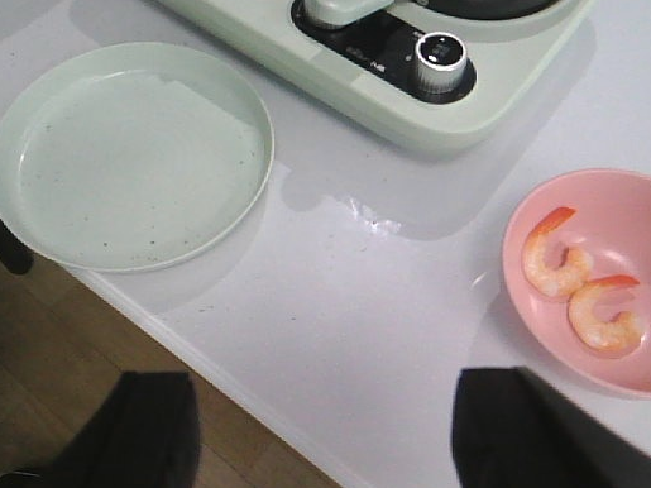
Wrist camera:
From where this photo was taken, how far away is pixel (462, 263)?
16.0 inches
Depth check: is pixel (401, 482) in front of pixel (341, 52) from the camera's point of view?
yes
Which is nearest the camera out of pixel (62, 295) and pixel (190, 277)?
pixel (190, 277)
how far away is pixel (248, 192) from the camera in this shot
16.3 inches
